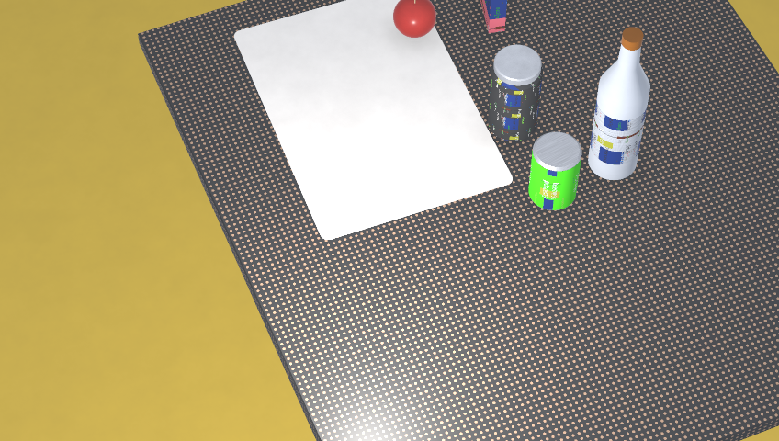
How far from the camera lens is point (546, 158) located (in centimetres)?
282.3

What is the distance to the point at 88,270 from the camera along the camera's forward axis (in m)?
3.599

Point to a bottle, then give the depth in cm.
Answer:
(620,112), 279.9 cm

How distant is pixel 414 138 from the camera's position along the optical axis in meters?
2.983

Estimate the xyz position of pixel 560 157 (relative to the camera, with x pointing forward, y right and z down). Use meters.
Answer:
(2.824, 0.256, -0.094)

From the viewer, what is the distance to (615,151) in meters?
2.876

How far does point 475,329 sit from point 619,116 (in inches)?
15.07

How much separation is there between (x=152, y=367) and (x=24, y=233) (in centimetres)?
40.1

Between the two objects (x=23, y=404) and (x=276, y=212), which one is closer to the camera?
(x=276, y=212)

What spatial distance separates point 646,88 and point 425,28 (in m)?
0.439

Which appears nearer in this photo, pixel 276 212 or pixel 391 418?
pixel 391 418

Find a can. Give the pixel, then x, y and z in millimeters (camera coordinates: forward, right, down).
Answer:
(555, 171), at (2816, 247, -73)

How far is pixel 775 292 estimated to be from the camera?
2818 millimetres

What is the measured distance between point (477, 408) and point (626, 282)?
0.314 m

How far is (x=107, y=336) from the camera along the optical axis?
11.530 feet

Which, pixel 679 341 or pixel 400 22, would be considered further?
pixel 400 22

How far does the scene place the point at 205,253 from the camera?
11.886 ft

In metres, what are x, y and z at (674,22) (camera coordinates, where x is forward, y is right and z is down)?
(3.123, 0.472, -0.327)

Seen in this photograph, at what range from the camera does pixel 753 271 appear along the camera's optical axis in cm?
283.9
